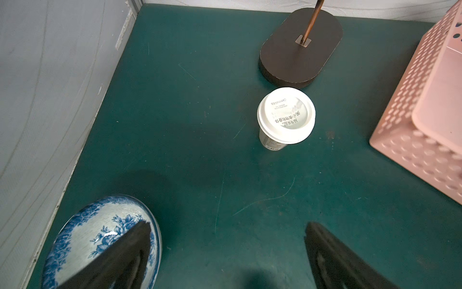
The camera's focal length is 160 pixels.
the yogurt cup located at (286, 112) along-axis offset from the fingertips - 136 millimeters
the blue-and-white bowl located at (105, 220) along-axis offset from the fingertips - 79 millimeters
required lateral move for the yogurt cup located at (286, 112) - right
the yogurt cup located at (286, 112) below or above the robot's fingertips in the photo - above
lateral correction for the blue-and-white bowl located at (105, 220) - left
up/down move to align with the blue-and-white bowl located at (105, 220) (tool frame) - 91 millimeters down
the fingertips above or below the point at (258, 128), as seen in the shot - below
